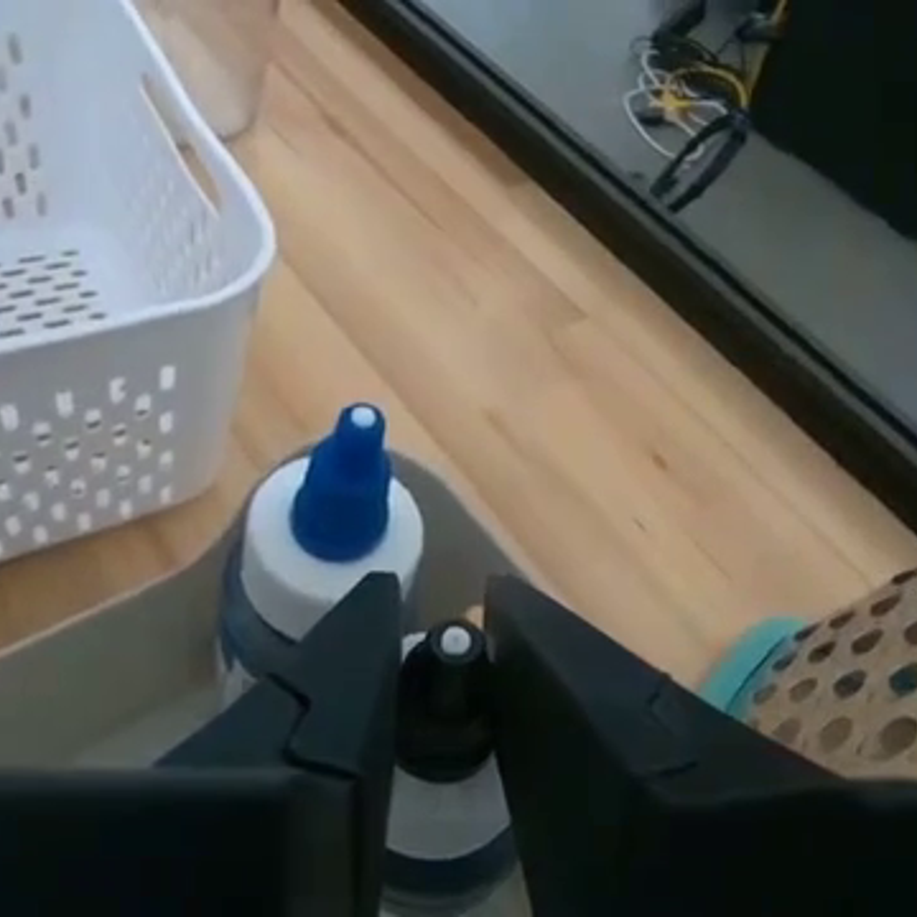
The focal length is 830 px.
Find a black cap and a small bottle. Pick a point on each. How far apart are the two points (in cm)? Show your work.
Black cap: at (444, 714), depth ≈ 9.7 cm
Small bottle: at (329, 520), depth ≈ 11.3 cm
Gap across the image ≈ 2.6 cm
Depth gap = 11.3 - 9.7 = 1.6 cm
Distance = sqrt(gap across the image^2 + depth gap^2) = sqrt(2.6^2 + 1.6^2) = 3.1 cm
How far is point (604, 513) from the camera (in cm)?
26.4
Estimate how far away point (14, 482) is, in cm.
18.2
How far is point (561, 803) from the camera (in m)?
0.073
